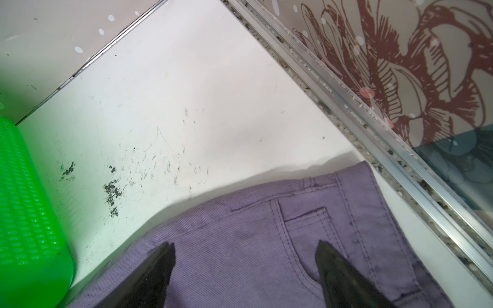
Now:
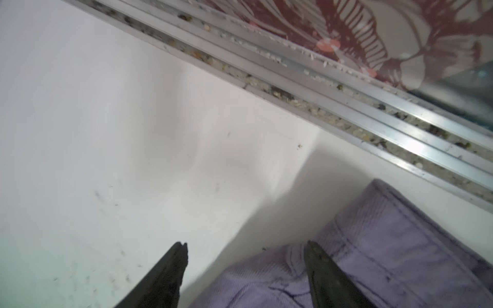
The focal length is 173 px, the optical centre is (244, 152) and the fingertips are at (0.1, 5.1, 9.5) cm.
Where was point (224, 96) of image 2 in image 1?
[289, 90]
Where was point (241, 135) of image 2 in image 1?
[290, 116]
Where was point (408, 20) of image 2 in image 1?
[415, 90]
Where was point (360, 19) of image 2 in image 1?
[389, 81]
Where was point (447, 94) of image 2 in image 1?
[436, 158]
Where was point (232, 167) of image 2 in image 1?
[276, 132]
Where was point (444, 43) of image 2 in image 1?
[433, 112]
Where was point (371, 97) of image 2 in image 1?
[386, 142]
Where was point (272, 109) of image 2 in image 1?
[316, 110]
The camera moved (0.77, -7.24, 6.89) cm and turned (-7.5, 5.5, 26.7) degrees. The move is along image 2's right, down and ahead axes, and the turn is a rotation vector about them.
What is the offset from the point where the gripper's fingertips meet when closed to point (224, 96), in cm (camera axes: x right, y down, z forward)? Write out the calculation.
Match in image 1: (289, 90)
Lens distortion: small
Without the rotation = (289, 90) rotated by (7.5, -5.5, -26.7) degrees = (235, 54)
Disparity in y = 54 - 96 = -42 px
Pixels from centre = 54 - 152 = -98 px
Depth = (focal length × move down - pixels from centre × move ahead) / disparity = (173 × (-7.24) - (-98) × 6.89) / (-42) = (-1252.52 - (-675.22)) / (-42) = -577.3 / (-42) = 13.7 cm
Right of the camera ≈ -1.6 cm
Down from the camera ≈ -4.1 cm
From the fingertips = (right, down, depth) - fingertips = (-1.6, -4.1, 13.7) - (0.1, 5.1, 9.5) = (-1.7, -9.2, 4.2) cm
Between the fingers? no
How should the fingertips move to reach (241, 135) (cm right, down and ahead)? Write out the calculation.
Match in image 1: (290, 116)
Lens distortion: small
Without the rotation = (290, 116) rotated by (7.5, -5.5, -26.7) degrees = (248, 79)
Disparity in y = 79 - 135 = -56 px
Pixels from centre = 79 - 152 = -73 px
Depth = (focal length × move down - pixels from centre × move ahead) / disparity = (173 × (-7.24) - (-73) × 6.89) / (-56) = (-1252.52 - (-502.97)) / (-56) = -749.55 / (-56) = 13.4 cm
Right of the camera = (x - centre x) × depth / focal length = (241 - 244) × 13.4 / 173 = -0.2 cm
Down from the camera = (y - centre y) × depth / focal length = (135 - 152) × 13.4 / 173 = -1.3 cm
From the fingertips = (right, down, depth) - fingertips = (-0.2, -1.3, 13.4) - (0.1, 5.1, 9.5) = (-0.3, -6.4, 3.9) cm
Between the fingers? no
